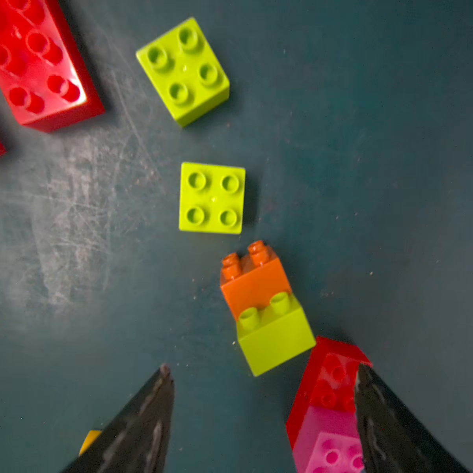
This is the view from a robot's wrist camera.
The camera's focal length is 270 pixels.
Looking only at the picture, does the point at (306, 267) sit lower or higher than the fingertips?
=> Higher
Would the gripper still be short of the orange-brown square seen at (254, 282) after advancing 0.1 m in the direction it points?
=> No
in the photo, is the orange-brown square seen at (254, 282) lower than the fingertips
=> No
